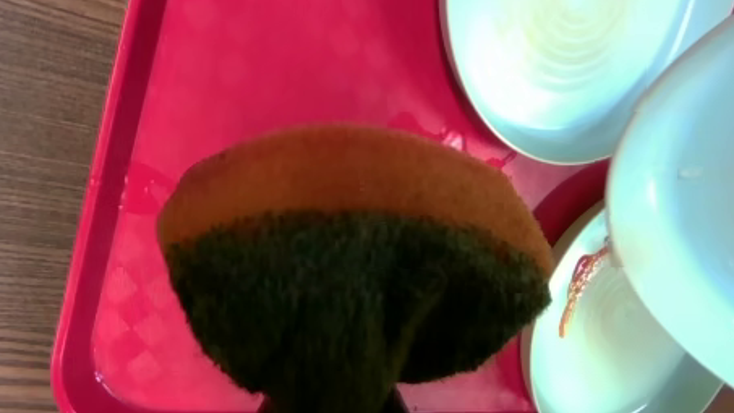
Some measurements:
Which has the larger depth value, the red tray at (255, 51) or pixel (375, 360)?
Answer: the red tray at (255, 51)
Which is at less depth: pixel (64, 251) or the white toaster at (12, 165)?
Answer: no white toaster in view
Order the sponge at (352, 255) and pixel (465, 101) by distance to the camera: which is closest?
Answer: the sponge at (352, 255)
